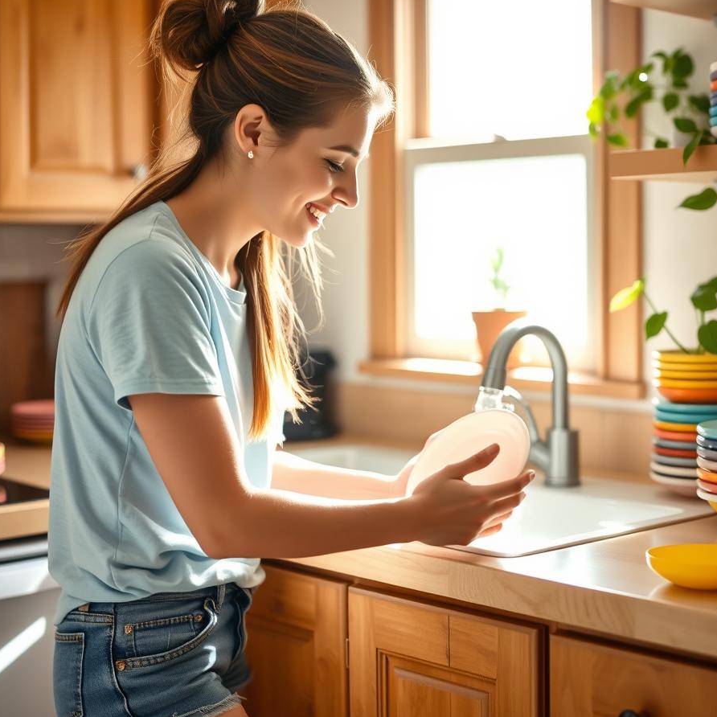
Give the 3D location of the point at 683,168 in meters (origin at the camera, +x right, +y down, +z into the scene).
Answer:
(0.52, -0.31, 1.86)

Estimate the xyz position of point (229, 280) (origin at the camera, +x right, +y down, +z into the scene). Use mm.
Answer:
(-179, -109, 1612)

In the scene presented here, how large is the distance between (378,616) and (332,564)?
0.11m

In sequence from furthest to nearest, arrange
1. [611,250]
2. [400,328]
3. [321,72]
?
[400,328]
[611,250]
[321,72]

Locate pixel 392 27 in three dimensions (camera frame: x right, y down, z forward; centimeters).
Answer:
(8, -78, 275)

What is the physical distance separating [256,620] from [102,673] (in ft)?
2.08

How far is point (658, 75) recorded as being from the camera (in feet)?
7.27

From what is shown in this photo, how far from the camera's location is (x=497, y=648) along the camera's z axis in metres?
1.64

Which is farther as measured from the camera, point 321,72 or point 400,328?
point 400,328

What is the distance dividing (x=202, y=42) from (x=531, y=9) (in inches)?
47.2

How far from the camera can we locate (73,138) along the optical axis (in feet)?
8.78

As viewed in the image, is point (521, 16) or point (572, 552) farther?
point (521, 16)

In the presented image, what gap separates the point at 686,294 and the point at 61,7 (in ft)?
4.99

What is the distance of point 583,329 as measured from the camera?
2.53m

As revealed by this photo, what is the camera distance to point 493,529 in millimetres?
1678

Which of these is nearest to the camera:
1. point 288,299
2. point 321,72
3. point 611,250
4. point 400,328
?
point 321,72

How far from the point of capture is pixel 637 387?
229cm

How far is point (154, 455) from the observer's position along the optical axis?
132 centimetres

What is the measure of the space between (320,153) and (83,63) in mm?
1369

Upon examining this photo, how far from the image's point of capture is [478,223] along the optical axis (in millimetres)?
2720

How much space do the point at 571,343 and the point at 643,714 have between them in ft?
3.88

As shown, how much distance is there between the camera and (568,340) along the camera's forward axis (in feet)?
8.36

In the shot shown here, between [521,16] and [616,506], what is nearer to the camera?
[616,506]
